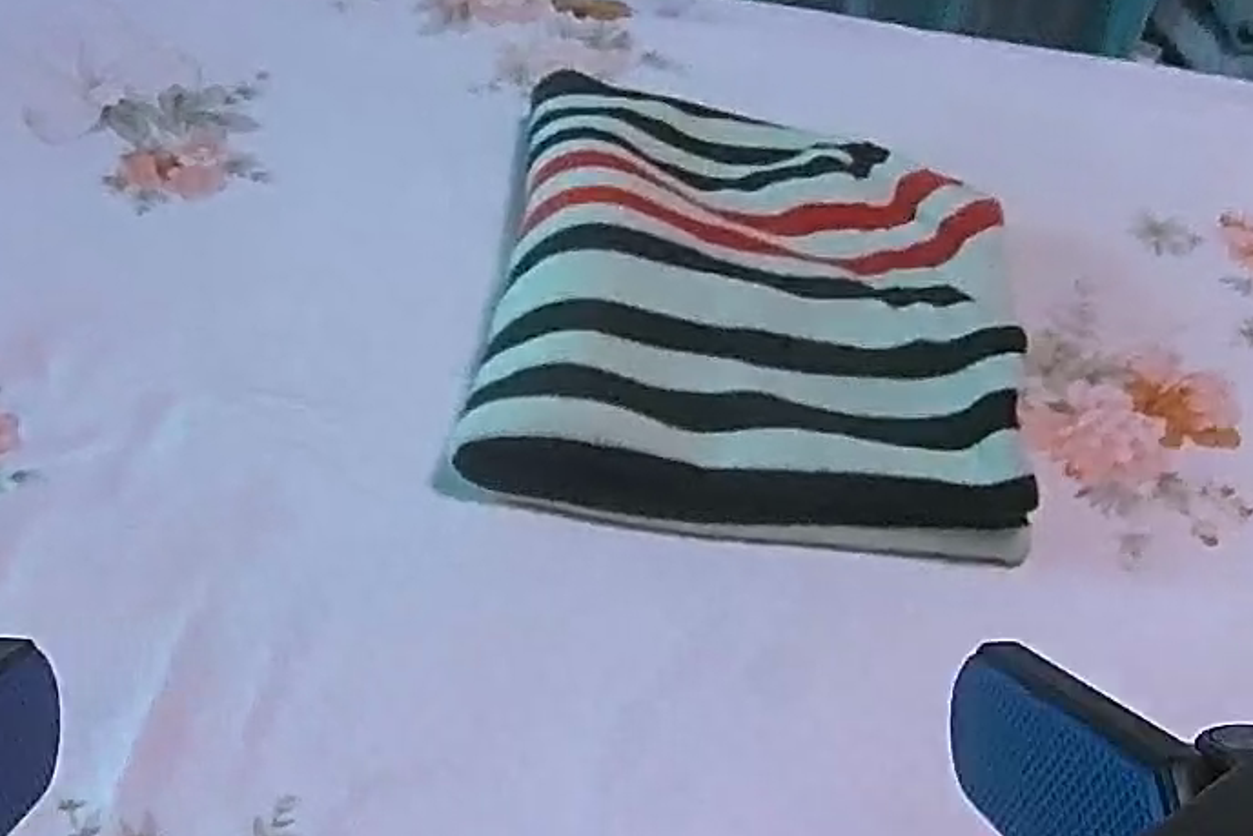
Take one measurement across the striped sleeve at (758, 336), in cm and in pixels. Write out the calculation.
True size ≈ 20.9 cm
Endpoints: (503, 276), (1017, 397)
Apparent size = √((1017 - 503)² + (397 - 276)²) = 528 px
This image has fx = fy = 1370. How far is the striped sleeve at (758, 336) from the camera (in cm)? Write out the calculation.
Distance = focal length · true size / apparent size = 1370 · 20.9 / 528 = 54.2 cm
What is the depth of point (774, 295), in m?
0.54
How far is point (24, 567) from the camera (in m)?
0.42
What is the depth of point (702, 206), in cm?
59.2
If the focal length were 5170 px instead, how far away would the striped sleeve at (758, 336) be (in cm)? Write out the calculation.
Distance = focal length · true size / apparent size = 5170 · 20.9 / 528 = 204.6 cm
